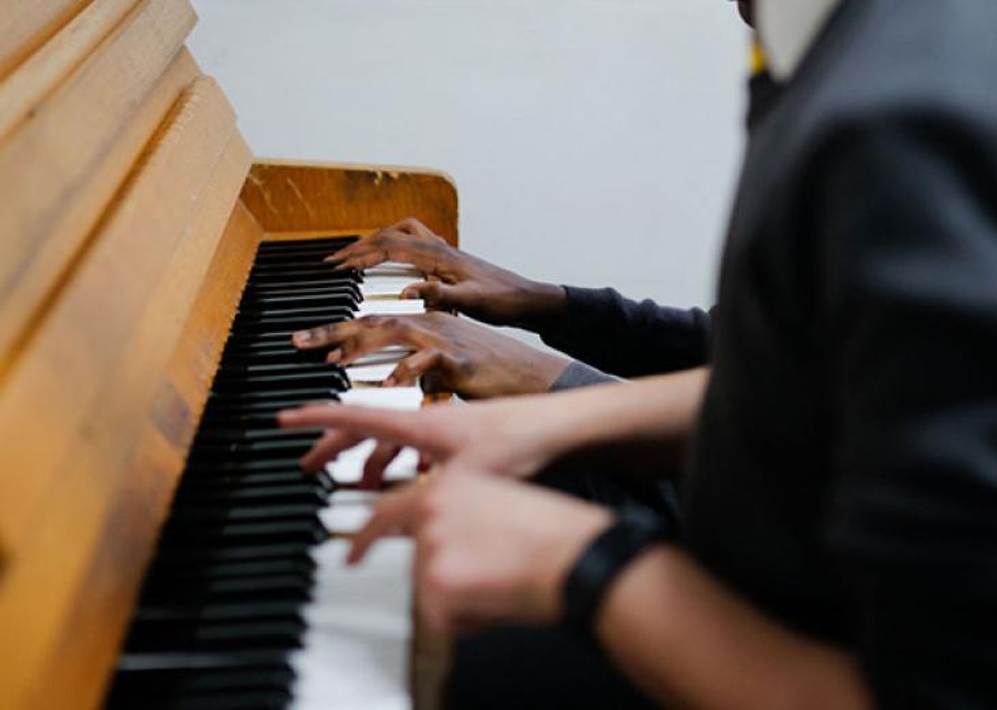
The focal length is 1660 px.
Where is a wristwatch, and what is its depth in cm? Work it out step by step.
Position in the image: (607, 564)
Endpoints: (562, 621), (649, 512)
Size in pixels = sqrt((649 - 562)^2 + (621 - 512)^2) = 139 px
Physical size ≈ 6.5 cm
Depth = focal length * physical size / size in pixels = 1660 * 6.5 / 139 = 77.6 cm
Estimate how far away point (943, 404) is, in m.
0.660
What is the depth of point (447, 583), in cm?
79.1
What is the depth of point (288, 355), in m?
1.128
